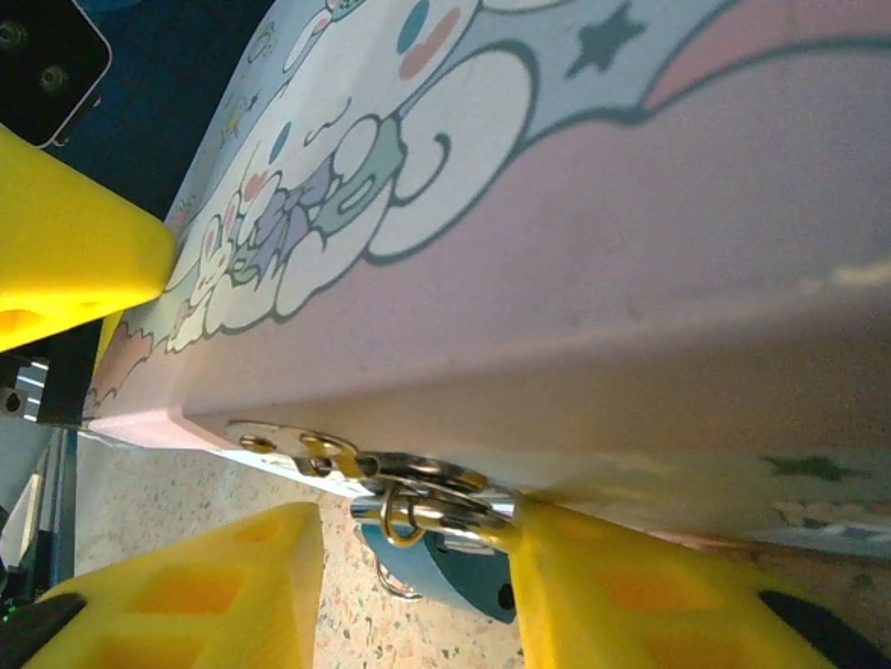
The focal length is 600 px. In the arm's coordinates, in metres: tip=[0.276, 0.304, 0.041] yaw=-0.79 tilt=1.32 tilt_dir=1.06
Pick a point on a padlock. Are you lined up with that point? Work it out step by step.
Padlock: pixel (432, 517)
Where the gripper would land, going straight down: (440, 540)
Gap right in the image ≈ 0.011 m
Gap up in the image ≈ -0.003 m
Image right, in the arm's axes = (cos(yaw), sin(yaw)) = (cos(-0.79), sin(-0.79)) = (0.704, -0.710)
Image up, in the arm's axes = (-sin(yaw), cos(yaw)) = (0.710, 0.704)
Move = gap right * image right + gap up * image up = 0.011 * (0.704, -0.710) + (-0.003) * (0.710, 0.704) = (0.006, -0.010) m
New position = tip + move = (0.276, 0.304) + (0.006, -0.010) = (0.282, 0.294) m
Distance to move = sqrt(0.006^2 + (-0.010)^2) = 0.012 m
Lined up (within 0.02 m)? 0.012 < 0.02, so yes
